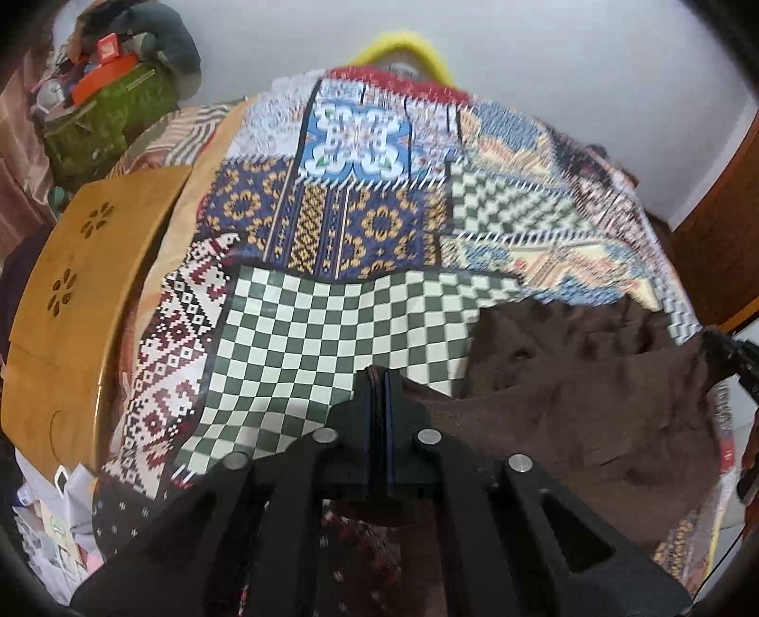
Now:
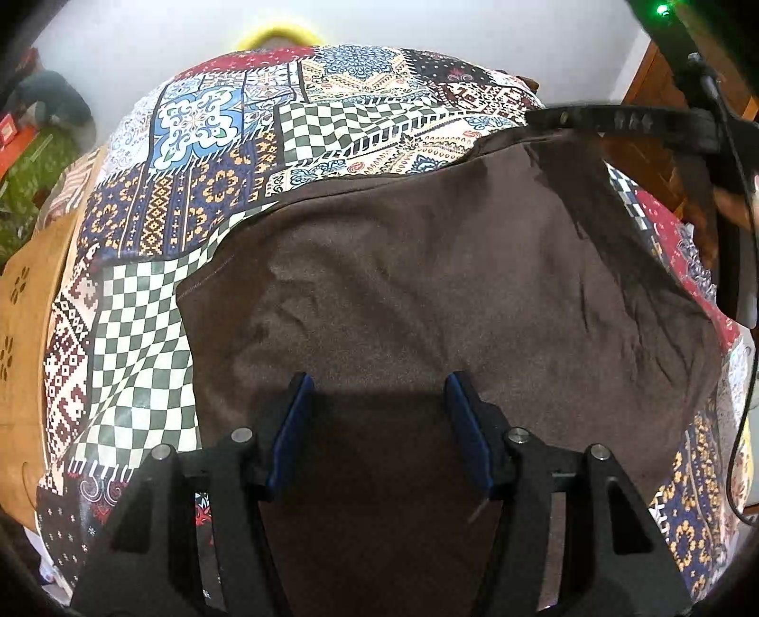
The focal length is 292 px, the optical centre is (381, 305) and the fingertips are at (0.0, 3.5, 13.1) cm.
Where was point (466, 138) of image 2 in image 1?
[603, 265]
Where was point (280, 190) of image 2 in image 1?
[456, 264]
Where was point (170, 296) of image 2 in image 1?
[322, 324]
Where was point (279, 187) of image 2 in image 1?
[455, 260]
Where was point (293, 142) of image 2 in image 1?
[463, 210]
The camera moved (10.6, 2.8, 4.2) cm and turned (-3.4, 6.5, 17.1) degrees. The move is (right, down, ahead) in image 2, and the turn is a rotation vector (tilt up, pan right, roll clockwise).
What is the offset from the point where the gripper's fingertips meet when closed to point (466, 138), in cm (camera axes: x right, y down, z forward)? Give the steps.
Match in image 1: (603, 265)
Lens distortion: too large to triangulate
Depth by eye ≈ 21.9 cm
Right of the camera ≈ 7.5 cm
Down from the camera ≈ -14.8 cm
Offset = (right, down, depth) - fingertips = (7.5, -14.8, 21.9) - (0.0, 3.5, 13.1) = (7.5, -18.3, 8.8) cm
Between the fingers? no
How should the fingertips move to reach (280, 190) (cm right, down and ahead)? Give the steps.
Match in image 1: (456, 264)
Lens distortion: too large to triangulate
Depth by eye ≈ 21.6 cm
Right of the camera ≈ -8.3 cm
Down from the camera ≈ -9.5 cm
Offset = (right, down, depth) - fingertips = (-8.3, -9.5, 21.6) - (0.0, 3.5, 13.1) = (-8.3, -13.0, 8.5) cm
Between the fingers? no
